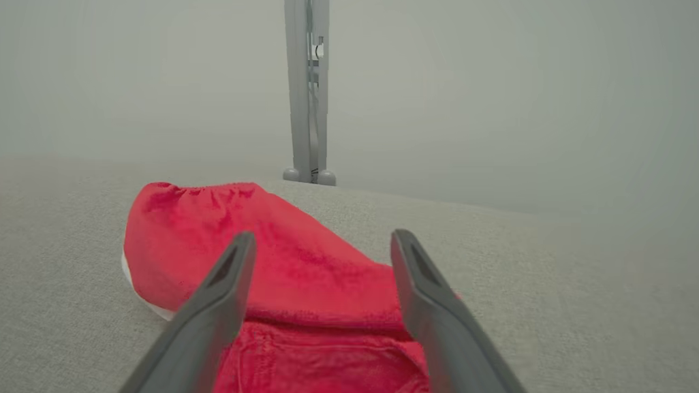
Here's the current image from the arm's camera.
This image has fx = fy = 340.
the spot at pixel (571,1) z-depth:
0.511 metres.
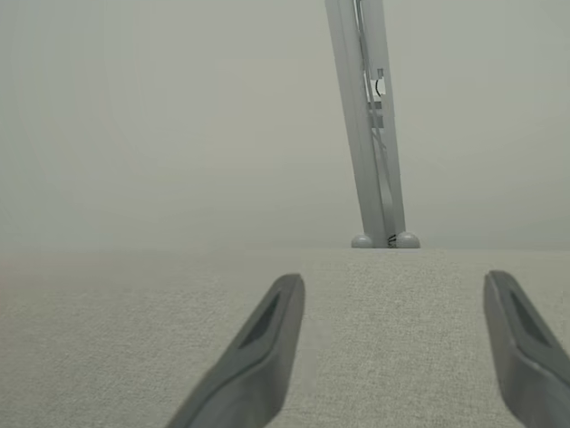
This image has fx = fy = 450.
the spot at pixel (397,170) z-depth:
0.692 metres.
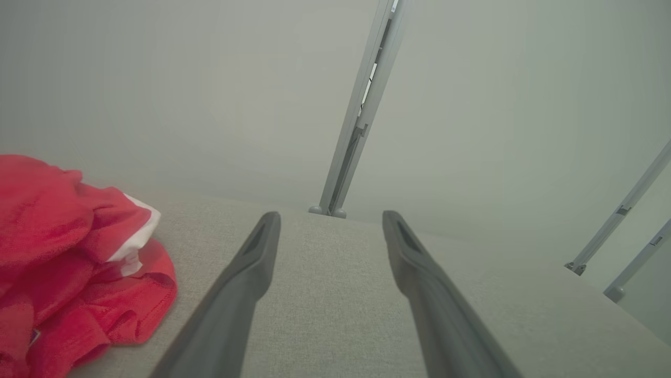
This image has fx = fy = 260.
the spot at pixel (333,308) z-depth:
0.272 metres.
